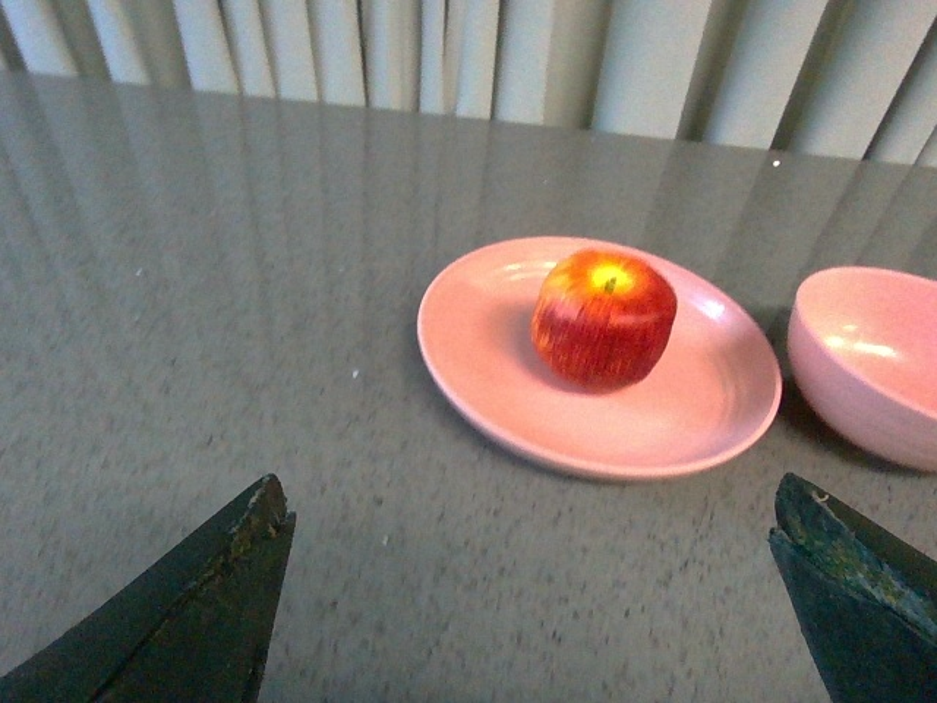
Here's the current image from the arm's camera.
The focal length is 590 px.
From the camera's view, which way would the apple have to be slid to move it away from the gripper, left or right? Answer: Right.
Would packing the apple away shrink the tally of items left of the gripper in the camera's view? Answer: No.
